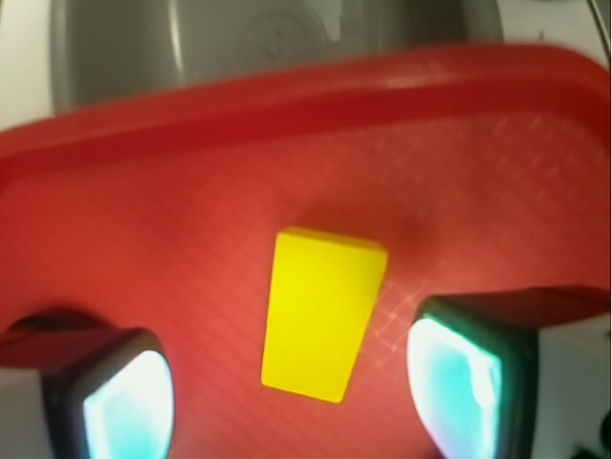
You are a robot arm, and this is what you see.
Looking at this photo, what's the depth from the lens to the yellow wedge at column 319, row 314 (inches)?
~3.7 in.

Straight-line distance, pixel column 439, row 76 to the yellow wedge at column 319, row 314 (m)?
~0.079 m.

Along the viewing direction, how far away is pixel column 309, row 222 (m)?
~0.109 m.

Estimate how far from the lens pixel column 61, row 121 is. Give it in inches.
~4.1 in.

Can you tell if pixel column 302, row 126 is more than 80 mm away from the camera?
Yes.

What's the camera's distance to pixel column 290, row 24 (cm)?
~15.1 cm.

